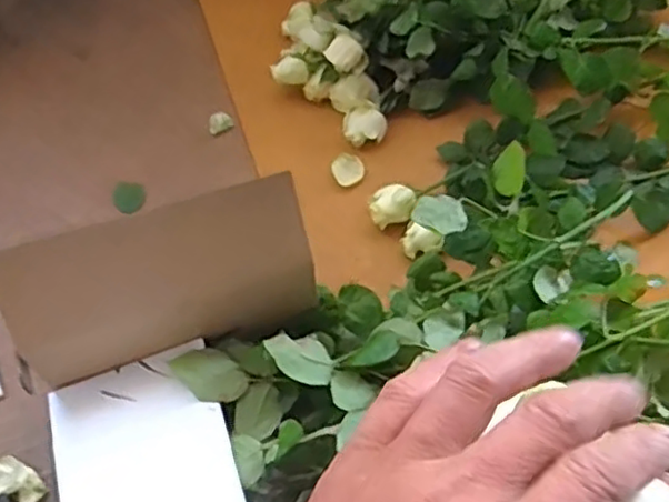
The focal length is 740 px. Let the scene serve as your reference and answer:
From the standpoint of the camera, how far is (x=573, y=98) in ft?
2.613

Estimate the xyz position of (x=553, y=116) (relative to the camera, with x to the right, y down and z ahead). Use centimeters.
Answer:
(23.6, -14.5, 79.0)

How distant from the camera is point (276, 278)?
0.538 m

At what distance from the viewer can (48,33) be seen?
34.45 inches

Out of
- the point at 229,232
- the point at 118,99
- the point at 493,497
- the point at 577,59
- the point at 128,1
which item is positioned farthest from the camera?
the point at 128,1

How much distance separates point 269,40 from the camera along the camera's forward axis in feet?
2.838

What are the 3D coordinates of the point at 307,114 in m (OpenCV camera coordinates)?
(-0.030, -0.151, 0.820)

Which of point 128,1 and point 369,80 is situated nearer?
point 369,80

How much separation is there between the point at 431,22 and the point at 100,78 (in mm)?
368

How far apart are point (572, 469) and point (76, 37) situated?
32.13 inches

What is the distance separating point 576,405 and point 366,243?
50.3 cm

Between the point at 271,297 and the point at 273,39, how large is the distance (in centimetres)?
42.8

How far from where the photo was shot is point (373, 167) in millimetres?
778

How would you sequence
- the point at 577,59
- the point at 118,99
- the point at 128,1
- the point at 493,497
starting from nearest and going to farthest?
the point at 493,497
the point at 577,59
the point at 118,99
the point at 128,1

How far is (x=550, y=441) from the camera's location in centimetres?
22.5

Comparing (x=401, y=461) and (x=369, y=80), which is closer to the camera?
(x=401, y=461)

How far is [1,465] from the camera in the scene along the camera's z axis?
642 millimetres

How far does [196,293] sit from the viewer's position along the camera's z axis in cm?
52.7

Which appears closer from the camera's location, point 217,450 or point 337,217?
point 217,450

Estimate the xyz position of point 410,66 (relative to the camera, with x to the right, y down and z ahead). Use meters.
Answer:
(0.081, -0.196, 0.781)

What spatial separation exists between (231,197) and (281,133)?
0.322m

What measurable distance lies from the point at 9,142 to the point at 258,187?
1.252 feet

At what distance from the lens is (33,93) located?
0.804 meters
